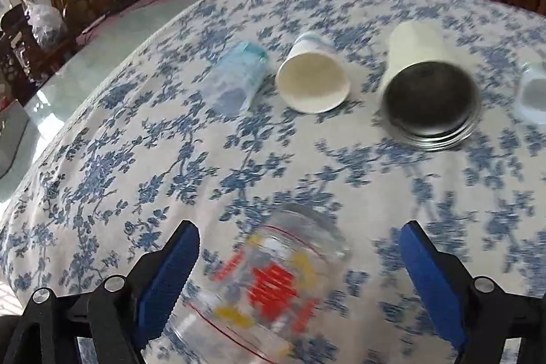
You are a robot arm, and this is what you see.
Width of the white paper cup please.
Answer:
Roughly 75 millimetres.
What's the depth to the floral tablecloth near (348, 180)?
Answer:
Roughly 240 millimetres.
Determine the distance from the cream steel-lined tumbler near (430, 89) to the floral tablecloth.
Answer:
Roughly 116 millimetres.
